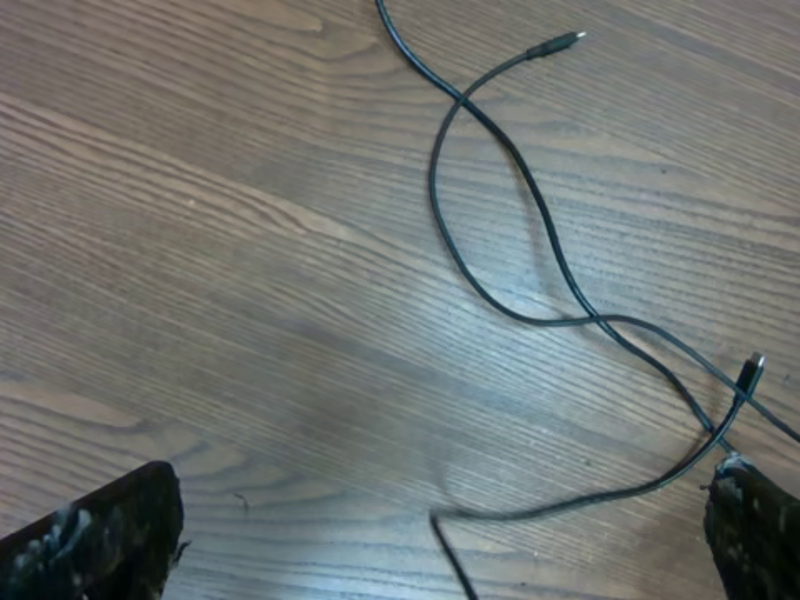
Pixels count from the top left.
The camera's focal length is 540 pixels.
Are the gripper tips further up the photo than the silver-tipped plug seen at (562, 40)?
No.
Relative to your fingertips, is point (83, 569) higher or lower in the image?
In the image, point (83, 569) appears lower than the fingertips.
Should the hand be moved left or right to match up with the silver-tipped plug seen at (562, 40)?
Right, as far as I can tell.
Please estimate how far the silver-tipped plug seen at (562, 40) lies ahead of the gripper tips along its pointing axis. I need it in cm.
Approximately 34.3 cm.
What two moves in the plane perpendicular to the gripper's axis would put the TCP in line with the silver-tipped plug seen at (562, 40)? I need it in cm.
You'd move 7.8 cm right and 7.0 cm up.
